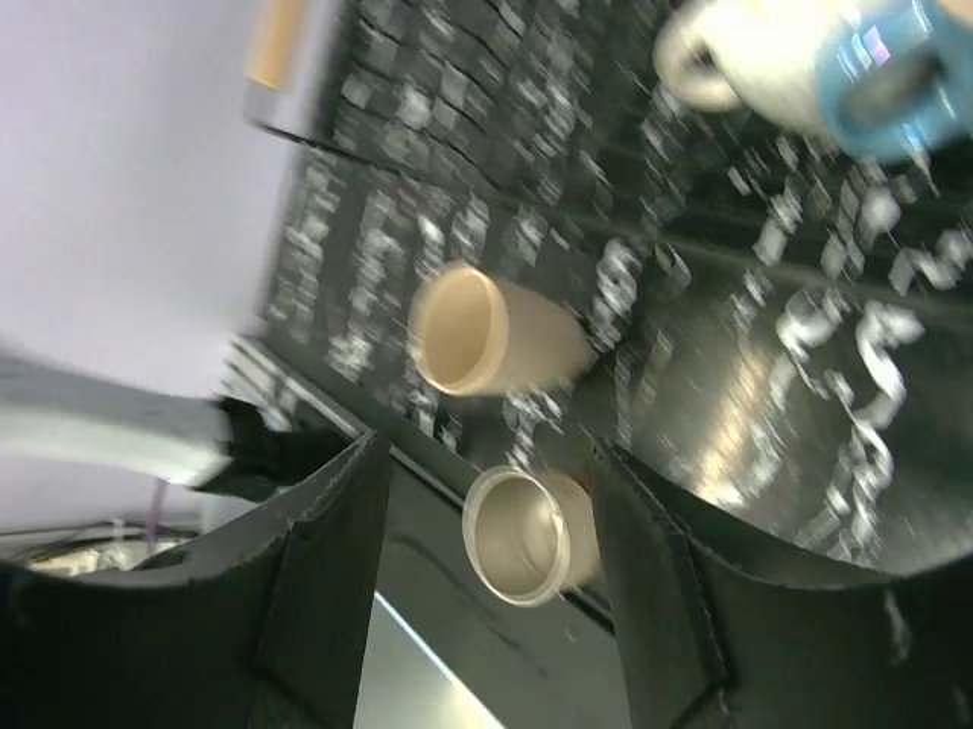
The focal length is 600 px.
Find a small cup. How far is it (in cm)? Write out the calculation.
Position in the image: (528, 524)
Edge pixels: (519, 471), (540, 603)
Size in the image = sqrt((540 - 519)**2 + (603 - 471)**2) = 134 px
Physical size ~ 8.3 cm
Depth = focal length * physical size / size in the image = 600 * 8.3 / 134 = 37.2 cm
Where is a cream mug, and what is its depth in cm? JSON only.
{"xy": [762, 44], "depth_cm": 25.5}
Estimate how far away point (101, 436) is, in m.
0.41
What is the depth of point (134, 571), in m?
0.07
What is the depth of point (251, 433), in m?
0.55
